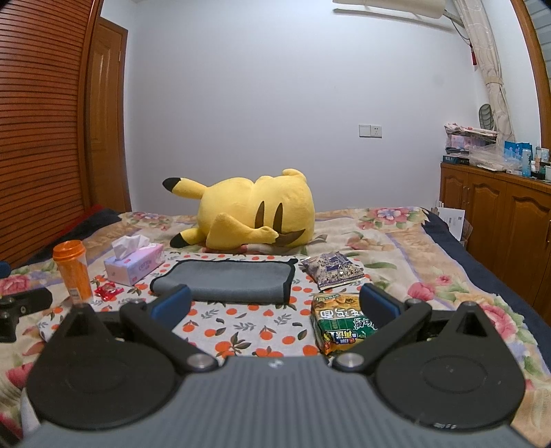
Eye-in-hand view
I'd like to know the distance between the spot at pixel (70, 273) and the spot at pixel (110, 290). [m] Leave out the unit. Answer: 0.111
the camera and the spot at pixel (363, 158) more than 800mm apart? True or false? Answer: true
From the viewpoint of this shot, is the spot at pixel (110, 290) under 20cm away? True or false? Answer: false
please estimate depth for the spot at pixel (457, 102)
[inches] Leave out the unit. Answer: 57.9
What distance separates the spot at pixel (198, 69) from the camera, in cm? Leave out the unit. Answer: 164.4
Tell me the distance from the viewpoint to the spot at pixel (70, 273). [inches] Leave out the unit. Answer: 15.5
